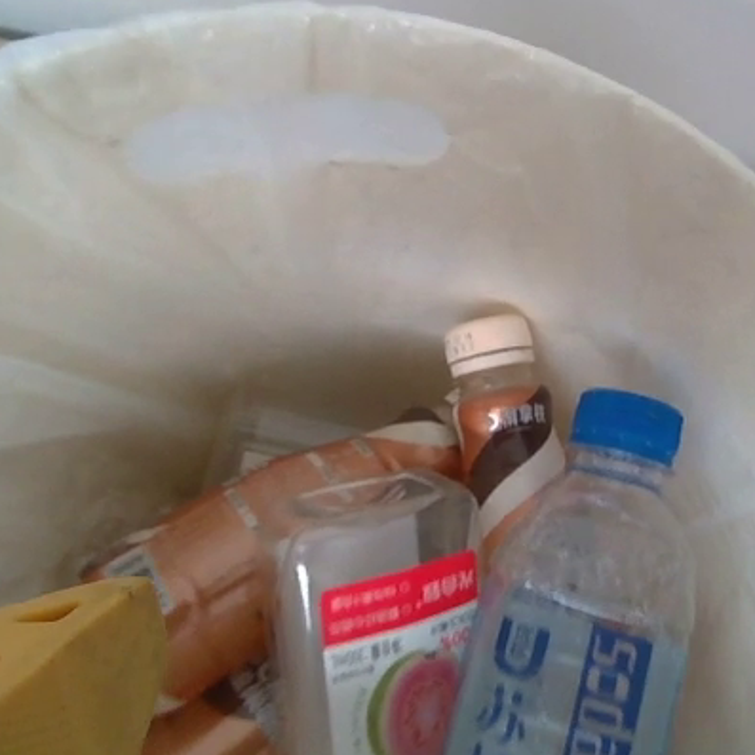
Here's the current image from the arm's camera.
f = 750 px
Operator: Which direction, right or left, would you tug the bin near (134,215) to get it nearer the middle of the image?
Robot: right
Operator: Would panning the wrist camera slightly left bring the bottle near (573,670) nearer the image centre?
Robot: no
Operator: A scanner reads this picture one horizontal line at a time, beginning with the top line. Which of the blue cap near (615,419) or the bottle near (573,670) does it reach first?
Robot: the blue cap
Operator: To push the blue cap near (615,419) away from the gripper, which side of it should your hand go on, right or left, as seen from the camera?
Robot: left
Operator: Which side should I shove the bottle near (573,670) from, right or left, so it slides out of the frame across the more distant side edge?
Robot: right
